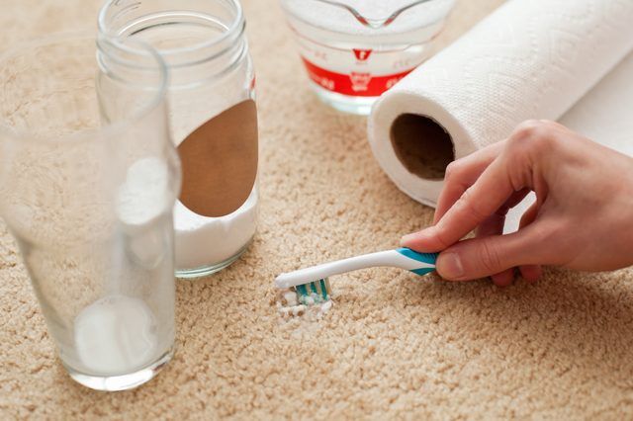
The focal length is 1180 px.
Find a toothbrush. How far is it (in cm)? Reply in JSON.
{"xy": [318, 274], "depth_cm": 68.0}
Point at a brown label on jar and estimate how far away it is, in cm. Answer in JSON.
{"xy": [221, 161], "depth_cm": 65.5}
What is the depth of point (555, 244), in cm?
63.9
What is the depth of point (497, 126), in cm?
71.5
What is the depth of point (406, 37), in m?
0.790
